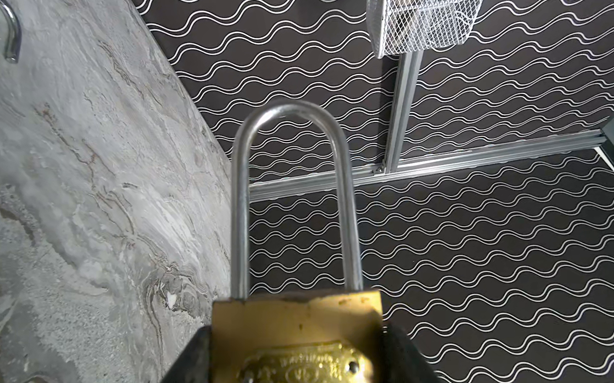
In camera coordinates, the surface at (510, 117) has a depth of 677 millimetres.
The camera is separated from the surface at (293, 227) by 772 millimetres.
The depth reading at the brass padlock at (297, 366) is 87 millimetres.
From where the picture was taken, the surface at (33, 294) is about 201 millimetres away.
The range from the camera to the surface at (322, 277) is 695 millimetres.
